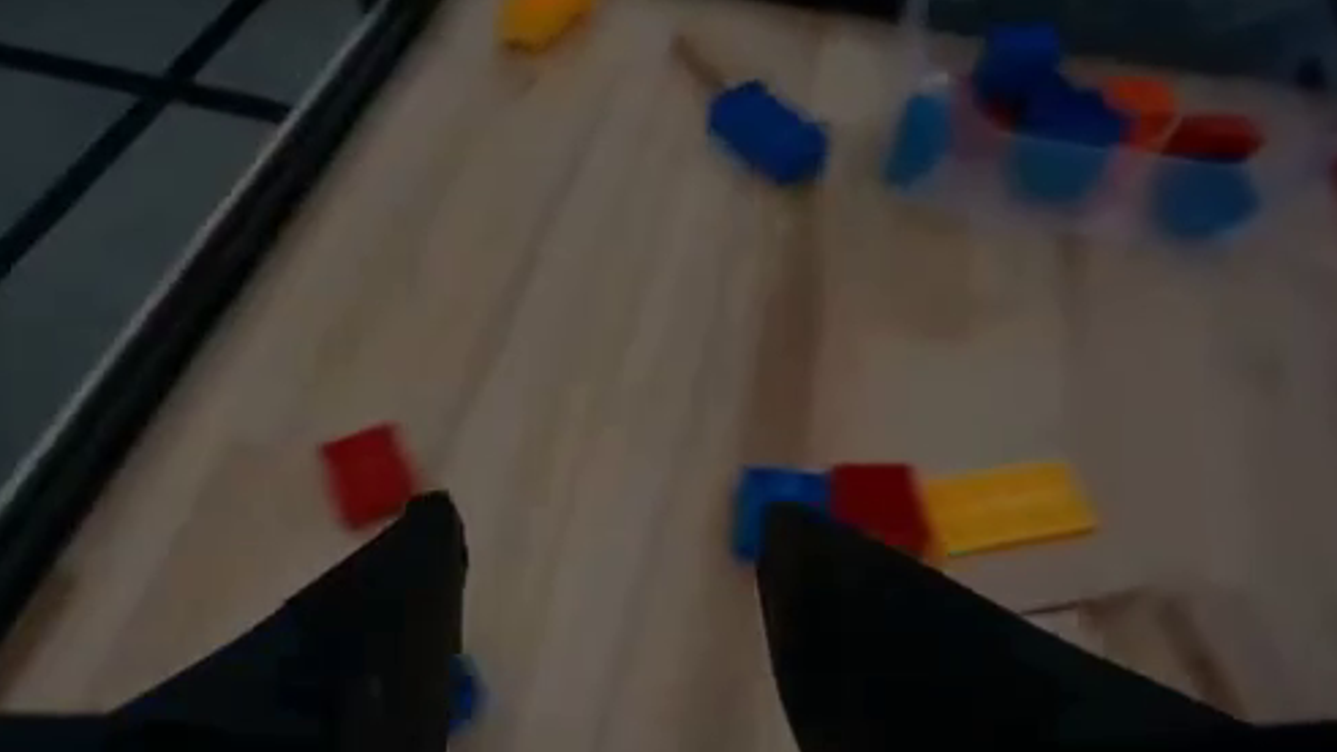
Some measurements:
Q1. Which horizontal direction in the image must a gripper holding the red block at 368,472 go to deliver it to the yellow block at 1011,505, left or right?
A1. Right

Q2. Looking at a transparency of this image from its reverse side, is the red block at 368,472 to the right or left?
A2. Right

Q3. If you ran np.fliplr on the photo, which side would the yellow block at 1011,505 appear on, right or left?
A3. Left

